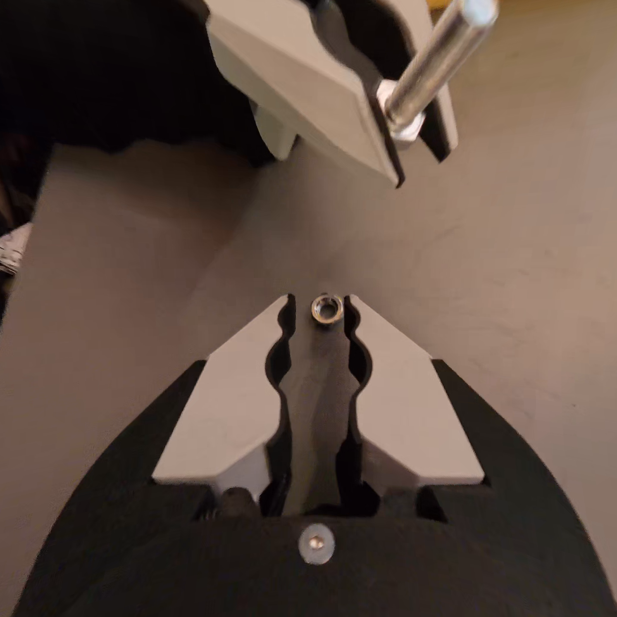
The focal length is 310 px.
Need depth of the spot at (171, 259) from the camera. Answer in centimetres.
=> 20.0 centimetres or so.
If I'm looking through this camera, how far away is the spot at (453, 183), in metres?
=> It's 0.183 metres away.
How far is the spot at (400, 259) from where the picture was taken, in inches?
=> Depth: 6.9 inches.
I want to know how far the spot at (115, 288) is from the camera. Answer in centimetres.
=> 20.0 centimetres, roughly.
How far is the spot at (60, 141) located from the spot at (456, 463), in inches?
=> About 12.6 inches apart.
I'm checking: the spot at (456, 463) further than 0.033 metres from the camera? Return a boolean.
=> true
